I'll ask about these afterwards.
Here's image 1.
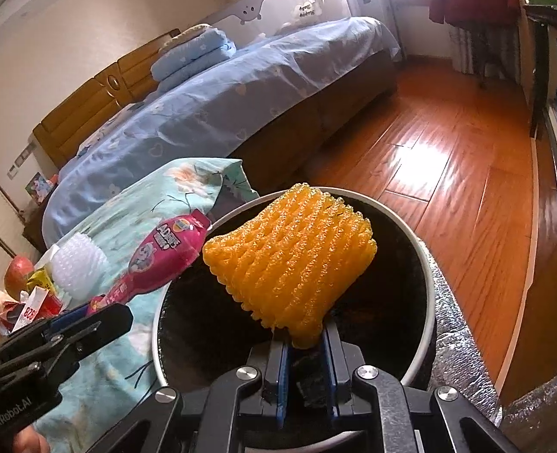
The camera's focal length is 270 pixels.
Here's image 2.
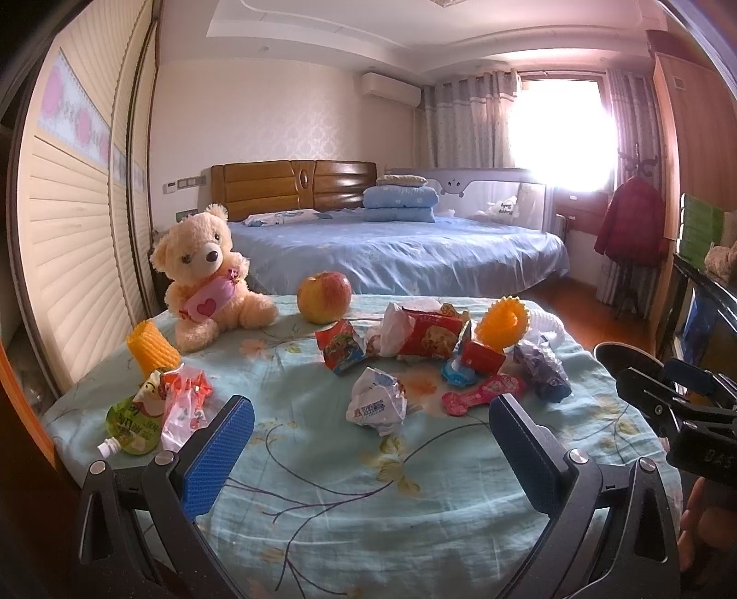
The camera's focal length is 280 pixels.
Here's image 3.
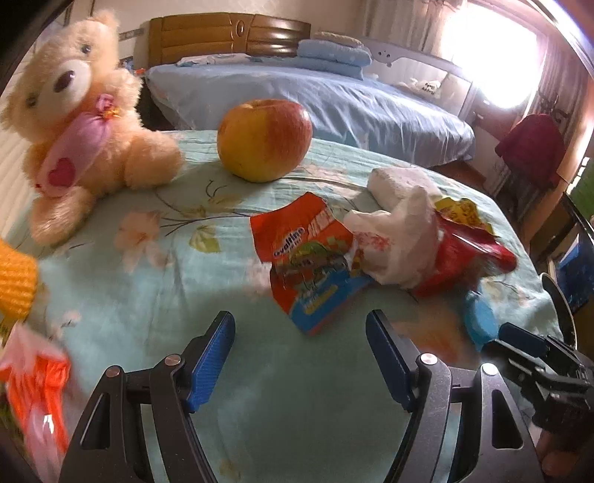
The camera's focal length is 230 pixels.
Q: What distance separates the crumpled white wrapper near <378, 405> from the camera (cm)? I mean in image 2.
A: 24.9 cm.
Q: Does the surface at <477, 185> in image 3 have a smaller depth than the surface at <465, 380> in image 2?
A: No.
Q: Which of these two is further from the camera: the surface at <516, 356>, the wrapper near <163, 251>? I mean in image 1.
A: The surface at <516, 356>.
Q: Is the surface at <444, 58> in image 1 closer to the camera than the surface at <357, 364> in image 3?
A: No.
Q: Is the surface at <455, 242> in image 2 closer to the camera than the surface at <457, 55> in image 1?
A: Yes.
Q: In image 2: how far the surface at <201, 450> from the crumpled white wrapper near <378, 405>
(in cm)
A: 19.4 cm.
